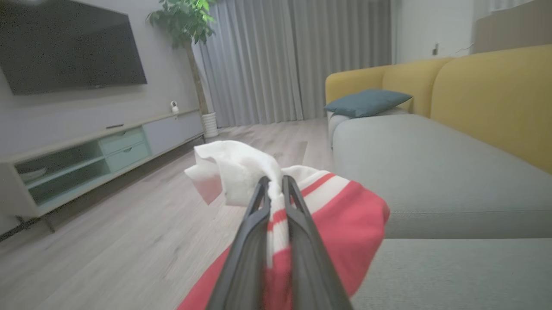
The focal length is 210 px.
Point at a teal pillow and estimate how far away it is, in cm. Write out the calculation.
Location: (368, 102)
Opposite edges: (334, 113), (402, 93)
Apparent span = sqrt((402 - 334)^2 + (113 - 93)^2) = 71 px
Actual span: about 51.2 cm
Distance from the camera = focal length * actual span / apparent span = 210 * 51.2 / 71 = 151.4 cm
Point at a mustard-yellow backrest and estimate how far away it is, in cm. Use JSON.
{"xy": [491, 100], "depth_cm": 80.3}
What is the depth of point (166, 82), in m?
2.816
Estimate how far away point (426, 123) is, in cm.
111.9
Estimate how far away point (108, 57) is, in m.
1.957
